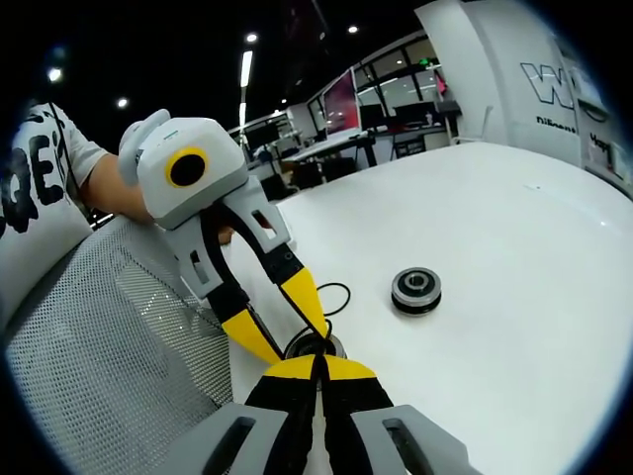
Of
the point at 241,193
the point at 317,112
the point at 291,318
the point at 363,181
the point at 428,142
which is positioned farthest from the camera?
the point at 317,112

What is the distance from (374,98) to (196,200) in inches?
170.37

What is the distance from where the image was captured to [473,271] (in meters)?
0.159

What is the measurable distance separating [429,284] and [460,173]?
1.285 ft

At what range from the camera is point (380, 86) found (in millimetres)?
2905

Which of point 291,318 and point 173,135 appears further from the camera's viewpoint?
point 291,318

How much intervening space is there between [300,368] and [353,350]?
2.70 inches

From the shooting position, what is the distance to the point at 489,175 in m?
0.332

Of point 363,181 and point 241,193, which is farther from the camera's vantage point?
point 363,181

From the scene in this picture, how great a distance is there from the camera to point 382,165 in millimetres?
598

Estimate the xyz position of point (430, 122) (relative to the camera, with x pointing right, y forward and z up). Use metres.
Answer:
(1.275, 1.798, 1.472)

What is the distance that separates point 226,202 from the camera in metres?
0.142

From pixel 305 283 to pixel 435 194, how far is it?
0.310 m

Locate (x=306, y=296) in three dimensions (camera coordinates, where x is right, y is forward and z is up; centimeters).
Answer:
(-0.8, 12.7, -2.8)

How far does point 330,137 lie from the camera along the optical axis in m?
0.805

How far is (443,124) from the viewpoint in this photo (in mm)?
1666

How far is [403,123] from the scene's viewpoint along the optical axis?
2.027 metres

